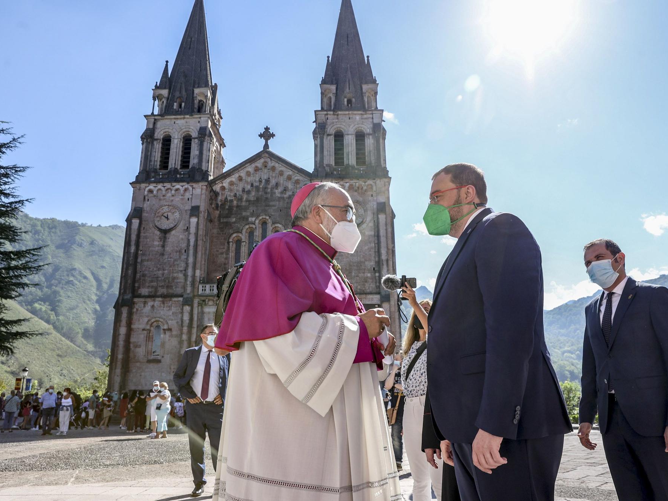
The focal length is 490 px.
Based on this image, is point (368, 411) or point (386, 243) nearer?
point (368, 411)

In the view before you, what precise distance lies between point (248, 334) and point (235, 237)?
982 inches

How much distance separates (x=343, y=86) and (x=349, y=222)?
27861mm

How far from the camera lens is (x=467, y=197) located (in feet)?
8.17

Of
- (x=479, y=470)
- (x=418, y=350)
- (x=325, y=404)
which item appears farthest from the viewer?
(x=418, y=350)

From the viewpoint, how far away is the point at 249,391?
2492mm

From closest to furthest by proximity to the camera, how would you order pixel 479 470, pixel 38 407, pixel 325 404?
pixel 479 470, pixel 325 404, pixel 38 407

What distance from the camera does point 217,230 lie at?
89.1ft

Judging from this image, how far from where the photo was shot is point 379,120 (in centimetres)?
2752

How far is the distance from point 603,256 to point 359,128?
982 inches

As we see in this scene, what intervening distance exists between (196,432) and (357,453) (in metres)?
4.26

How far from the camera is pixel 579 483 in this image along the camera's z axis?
5.74m

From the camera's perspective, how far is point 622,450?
2998 mm

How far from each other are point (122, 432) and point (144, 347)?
20.3 ft

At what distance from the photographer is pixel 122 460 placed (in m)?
8.97

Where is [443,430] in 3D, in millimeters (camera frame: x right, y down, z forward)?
(475, 783, 2100)

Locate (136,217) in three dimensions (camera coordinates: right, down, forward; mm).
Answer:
(-10372, -1751, 25790)

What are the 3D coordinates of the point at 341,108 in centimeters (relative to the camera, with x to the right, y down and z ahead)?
(42, -819, 2807)

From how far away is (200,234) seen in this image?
25628 millimetres

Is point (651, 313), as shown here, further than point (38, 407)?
No

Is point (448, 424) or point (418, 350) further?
point (418, 350)

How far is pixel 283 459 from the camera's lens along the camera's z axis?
2.33m

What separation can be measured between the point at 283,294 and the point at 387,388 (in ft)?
16.4
